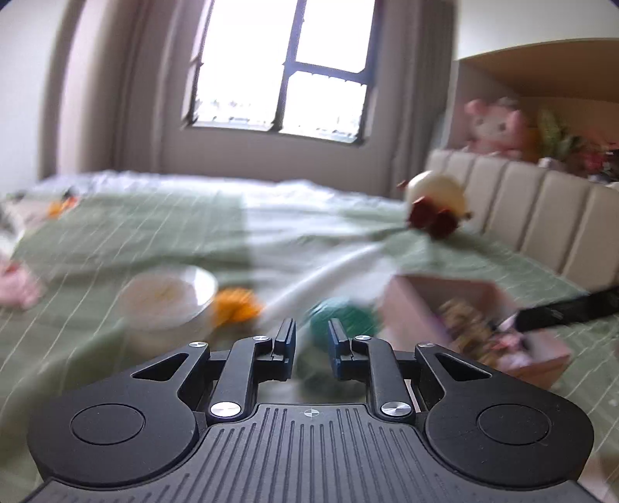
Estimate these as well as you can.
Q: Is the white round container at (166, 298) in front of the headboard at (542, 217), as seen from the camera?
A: yes
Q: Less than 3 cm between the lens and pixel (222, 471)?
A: no
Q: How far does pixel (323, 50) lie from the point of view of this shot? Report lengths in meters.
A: Its depth is about 1.848 m.
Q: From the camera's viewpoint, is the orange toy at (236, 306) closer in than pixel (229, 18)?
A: yes
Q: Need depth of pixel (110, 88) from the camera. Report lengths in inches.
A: 57.3 in or so.
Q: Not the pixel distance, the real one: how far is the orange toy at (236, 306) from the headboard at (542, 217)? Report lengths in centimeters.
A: It's about 88.6 cm.
